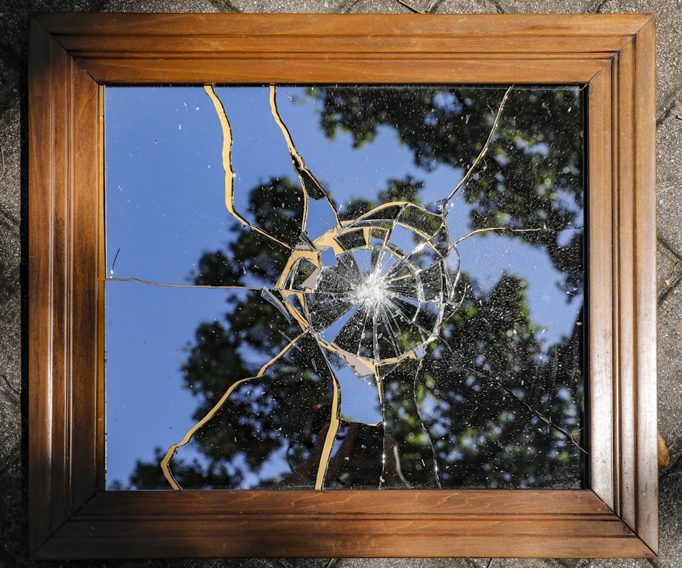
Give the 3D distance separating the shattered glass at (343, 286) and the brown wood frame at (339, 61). About 23.3 cm
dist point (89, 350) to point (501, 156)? About 47.8 cm
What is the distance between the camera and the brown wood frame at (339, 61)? About 52.9 cm
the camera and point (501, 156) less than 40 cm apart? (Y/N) N
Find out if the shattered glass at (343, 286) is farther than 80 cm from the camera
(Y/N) N
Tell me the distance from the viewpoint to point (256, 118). About 54.2 cm
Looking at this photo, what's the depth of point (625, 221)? About 52.7 cm
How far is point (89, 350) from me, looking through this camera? About 53.1 cm
